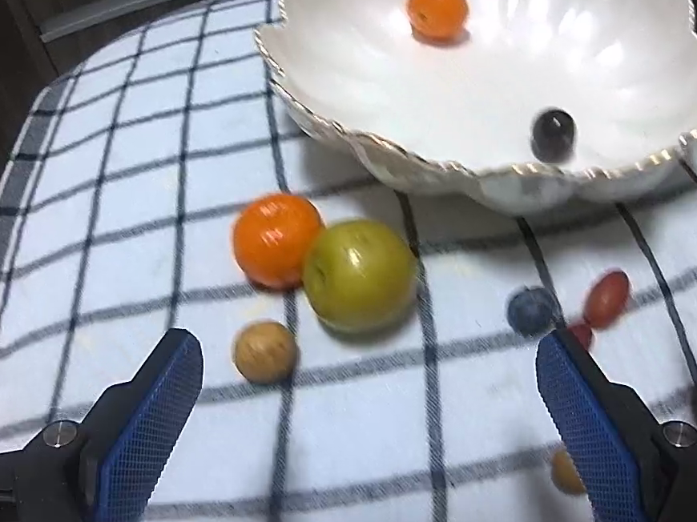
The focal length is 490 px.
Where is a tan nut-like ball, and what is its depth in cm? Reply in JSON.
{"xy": [263, 351], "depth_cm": 19.0}
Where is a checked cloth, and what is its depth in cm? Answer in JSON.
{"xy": [118, 171], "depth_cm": 29.6}
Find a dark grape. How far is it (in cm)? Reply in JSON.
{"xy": [553, 133], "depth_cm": 25.2}
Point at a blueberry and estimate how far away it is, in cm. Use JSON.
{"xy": [531, 309], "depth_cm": 20.1}
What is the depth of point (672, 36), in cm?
27.3
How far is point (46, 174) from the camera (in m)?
0.301
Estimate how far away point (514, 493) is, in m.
0.158
